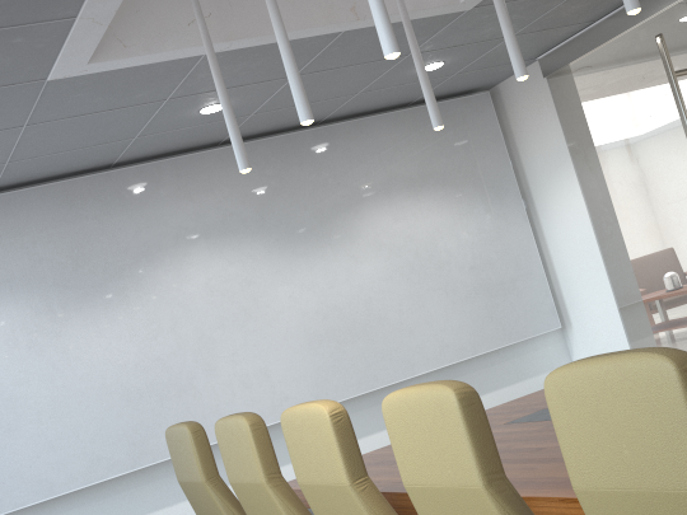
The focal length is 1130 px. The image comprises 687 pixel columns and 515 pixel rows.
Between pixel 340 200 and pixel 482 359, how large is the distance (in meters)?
2.12

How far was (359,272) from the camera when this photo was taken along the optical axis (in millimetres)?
10365

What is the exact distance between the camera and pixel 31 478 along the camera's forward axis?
8.95m

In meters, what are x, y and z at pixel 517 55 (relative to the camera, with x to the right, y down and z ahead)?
(0.95, -1.11, 6.18)

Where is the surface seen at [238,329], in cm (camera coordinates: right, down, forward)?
(-91, 63, 983)

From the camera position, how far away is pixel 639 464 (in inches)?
81.7

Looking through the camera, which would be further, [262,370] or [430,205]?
[430,205]

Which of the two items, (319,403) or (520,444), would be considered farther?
(520,444)

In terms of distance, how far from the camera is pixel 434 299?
10622 millimetres

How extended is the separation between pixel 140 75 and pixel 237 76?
0.93 m

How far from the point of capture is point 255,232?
1005cm

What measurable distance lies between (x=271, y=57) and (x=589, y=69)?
3523 millimetres

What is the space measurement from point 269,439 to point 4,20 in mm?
2688

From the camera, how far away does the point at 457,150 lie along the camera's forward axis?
11.0 metres

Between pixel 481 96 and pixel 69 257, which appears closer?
pixel 69 257

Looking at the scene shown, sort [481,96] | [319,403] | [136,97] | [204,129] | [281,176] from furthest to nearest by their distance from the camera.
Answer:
[481,96], [281,176], [204,129], [136,97], [319,403]

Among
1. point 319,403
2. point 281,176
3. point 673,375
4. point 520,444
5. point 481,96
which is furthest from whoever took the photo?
point 481,96

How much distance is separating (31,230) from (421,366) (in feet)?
12.1

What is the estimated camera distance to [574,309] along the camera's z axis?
437 inches

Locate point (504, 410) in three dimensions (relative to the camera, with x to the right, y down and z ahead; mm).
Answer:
(906, 859, 6308)

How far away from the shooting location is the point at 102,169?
32.2 ft

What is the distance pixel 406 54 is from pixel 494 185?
2.65 m

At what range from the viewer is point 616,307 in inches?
414
